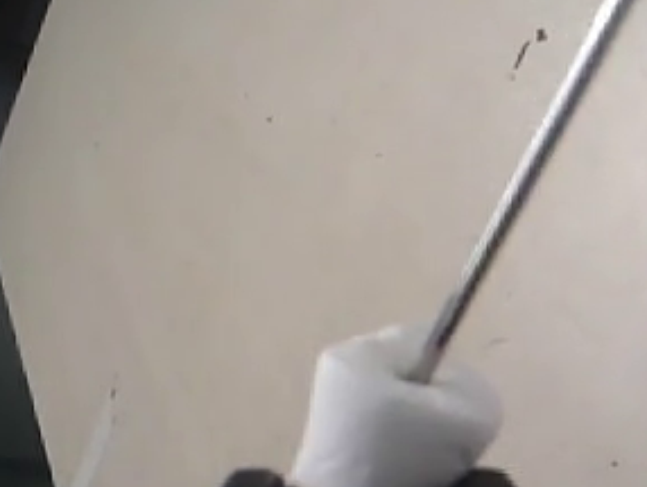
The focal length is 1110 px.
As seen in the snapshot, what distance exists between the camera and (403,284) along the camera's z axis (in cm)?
32.2

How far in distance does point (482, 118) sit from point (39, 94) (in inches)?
20.17

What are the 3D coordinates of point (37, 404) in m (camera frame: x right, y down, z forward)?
(-0.152, 0.086, 0.604)

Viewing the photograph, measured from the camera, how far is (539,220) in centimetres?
27.6

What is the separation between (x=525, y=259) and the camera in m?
0.28

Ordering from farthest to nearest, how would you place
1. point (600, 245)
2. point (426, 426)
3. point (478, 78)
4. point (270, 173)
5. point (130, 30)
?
1. point (130, 30)
2. point (270, 173)
3. point (478, 78)
4. point (600, 245)
5. point (426, 426)

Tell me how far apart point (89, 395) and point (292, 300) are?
19.3cm

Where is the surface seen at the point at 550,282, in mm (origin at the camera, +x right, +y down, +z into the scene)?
(55, 9, 267)

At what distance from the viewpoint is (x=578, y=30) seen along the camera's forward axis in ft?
0.92

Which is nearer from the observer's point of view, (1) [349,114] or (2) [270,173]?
(1) [349,114]

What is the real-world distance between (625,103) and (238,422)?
193mm

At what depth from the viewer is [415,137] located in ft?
1.10

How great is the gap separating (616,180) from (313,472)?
160 millimetres

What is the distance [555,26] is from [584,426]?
10.6 cm

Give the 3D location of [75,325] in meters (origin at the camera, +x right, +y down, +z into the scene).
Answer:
(-0.126, 0.042, 0.577)

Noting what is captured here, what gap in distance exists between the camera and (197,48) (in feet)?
1.69

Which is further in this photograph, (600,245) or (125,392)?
(125,392)

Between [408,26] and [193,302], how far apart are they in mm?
156

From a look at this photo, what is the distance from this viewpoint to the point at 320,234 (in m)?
0.37

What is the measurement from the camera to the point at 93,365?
1.767 ft

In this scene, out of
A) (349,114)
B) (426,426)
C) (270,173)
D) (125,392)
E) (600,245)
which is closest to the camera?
(426,426)

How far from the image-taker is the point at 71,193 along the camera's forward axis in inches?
25.17
